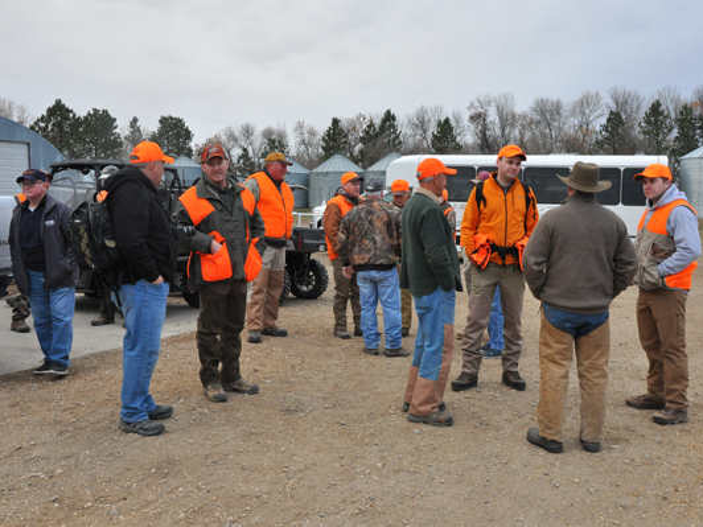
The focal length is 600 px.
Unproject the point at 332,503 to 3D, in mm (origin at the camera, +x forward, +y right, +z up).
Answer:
(3204, -101, -1274)

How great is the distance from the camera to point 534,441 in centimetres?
398

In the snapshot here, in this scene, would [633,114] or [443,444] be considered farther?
[633,114]

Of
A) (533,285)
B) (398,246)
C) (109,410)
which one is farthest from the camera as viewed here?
(398,246)

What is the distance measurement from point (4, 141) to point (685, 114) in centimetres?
4529

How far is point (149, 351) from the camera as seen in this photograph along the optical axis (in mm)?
4147

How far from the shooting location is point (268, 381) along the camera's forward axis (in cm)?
546

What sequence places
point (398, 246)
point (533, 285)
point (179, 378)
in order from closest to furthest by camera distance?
1. point (533, 285)
2. point (179, 378)
3. point (398, 246)

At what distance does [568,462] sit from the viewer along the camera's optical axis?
371cm

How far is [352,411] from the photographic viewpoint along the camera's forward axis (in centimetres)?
468

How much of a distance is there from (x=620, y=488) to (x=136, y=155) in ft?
11.8

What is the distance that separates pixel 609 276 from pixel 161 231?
9.64 feet

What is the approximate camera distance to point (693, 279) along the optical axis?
1257 centimetres

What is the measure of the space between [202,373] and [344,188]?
128 inches

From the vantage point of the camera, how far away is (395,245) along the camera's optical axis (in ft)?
21.5

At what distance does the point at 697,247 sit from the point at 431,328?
199 centimetres

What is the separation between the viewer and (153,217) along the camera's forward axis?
159 inches

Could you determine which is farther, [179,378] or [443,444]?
[179,378]

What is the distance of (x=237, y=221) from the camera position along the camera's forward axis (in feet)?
15.5

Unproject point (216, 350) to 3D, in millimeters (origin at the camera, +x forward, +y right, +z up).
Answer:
(4825, -1079, -695)

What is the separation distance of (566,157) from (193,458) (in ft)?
54.3

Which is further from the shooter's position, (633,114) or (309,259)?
(633,114)

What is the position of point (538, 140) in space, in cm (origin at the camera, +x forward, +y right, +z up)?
(5833, 1806, 1187)
